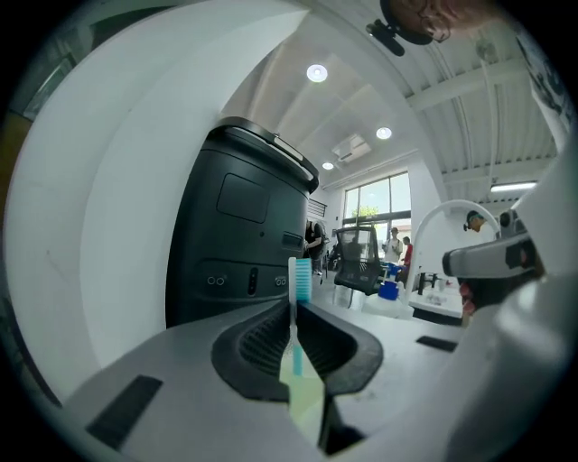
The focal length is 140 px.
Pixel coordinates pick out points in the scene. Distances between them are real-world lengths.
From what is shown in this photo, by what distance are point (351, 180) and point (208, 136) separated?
688.8 centimetres

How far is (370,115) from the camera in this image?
3322 mm

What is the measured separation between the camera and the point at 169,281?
0.272m

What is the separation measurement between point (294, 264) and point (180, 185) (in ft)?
0.950

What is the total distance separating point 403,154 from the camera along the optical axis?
3697mm

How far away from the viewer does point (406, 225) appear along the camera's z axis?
3.986m

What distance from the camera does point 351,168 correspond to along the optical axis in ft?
18.583

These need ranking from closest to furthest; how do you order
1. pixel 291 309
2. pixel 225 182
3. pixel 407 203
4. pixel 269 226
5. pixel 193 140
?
pixel 291 309 → pixel 193 140 → pixel 225 182 → pixel 269 226 → pixel 407 203

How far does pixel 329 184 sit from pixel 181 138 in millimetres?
7330

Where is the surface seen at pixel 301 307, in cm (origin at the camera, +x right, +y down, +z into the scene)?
(0.8, 5.8, 9.5)

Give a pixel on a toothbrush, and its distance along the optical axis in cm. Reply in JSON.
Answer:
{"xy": [297, 302], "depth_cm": 10.0}

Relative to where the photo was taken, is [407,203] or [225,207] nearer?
[225,207]

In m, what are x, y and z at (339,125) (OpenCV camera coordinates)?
(1.813, -3.912, 4.129)

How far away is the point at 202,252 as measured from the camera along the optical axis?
12.70 inches

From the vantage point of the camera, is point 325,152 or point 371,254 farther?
point 325,152

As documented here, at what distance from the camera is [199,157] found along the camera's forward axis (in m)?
0.320

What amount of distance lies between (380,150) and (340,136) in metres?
1.730

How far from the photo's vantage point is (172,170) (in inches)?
6.97
